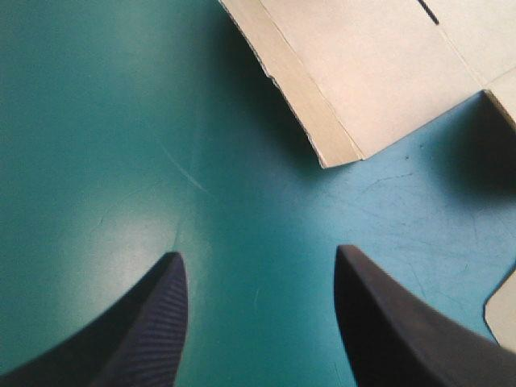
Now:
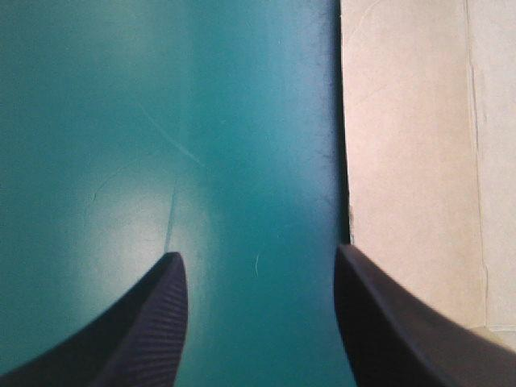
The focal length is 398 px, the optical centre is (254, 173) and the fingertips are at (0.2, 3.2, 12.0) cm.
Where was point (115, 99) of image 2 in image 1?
[129, 126]
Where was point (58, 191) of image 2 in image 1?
[64, 213]
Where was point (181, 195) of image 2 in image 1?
[187, 224]
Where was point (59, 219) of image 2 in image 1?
[63, 241]
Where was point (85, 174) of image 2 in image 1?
[92, 198]
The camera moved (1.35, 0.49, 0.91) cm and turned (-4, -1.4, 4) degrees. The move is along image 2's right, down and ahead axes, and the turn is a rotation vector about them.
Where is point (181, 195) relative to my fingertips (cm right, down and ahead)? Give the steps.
Same point in image 1: (187, 224)
Lens distortion: small
Without the rotation = (187, 224) rotated by (4, 1.4, -4) degrees = (200, 200)
Shift in x = 200 − 181 = 19 px
Pixels from centre = 200 − 254 = -54 px
Depth = (focal length × move right − pixels from centre × move ahead) / shift = (398 × 1.35 − (-54) × 0.91) / 19 = (537.3 − (-49.14)) / 19 = 586.44 / 19 = 30.9 cm
Right of the camera = (x − centre x) × depth / focal length = (181 − 254) × 30.9 / 398 = -5.7 cm
Down from the camera = (y − centre y) × depth / focal length = (195 − 173) × 30.9 / 398 = 1.7 cm
Offset = (right, down, depth) − fingertips = (-5.7, 1.7, 30.9) − (0.2, 3.2, 12.0) = (-5.9, -1.5, 18.9) cm
Between the fingers? no
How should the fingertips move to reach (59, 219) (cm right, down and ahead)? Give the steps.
Same point in image 1: (63, 241)
Lens distortion: small
Without the rotation = (63, 241) rotated by (4, 1.4, -4) degrees = (81, 225)
Shift in x = 81 − 59 = 22 px
Pixels from centre = 81 − 254 = -173 px
Depth = (focal length × move right − pixels from centre × move ahead) / shift = (398 × 1.35 − (-173) × 0.91) / 22 = (537.3 − (-157.43)) / 22 = 694.73 / 22 = 31.6 cm
Right of the camera = (x − centre x) × depth / focal length = (59 − 254) × 31.6 / 398 = -15.5 cm
Down from the camera = (y − centre y) × depth / focal length = (219 − 173) × 31.6 / 398 = 3.7 cm
Offset = (right, down, depth) − fingertips = (-15.5, 3.7, 31.6) − (0.2, 3.2, 12.0) = (-15.7, 0.5, 19.6) cm
Between the fingers? no
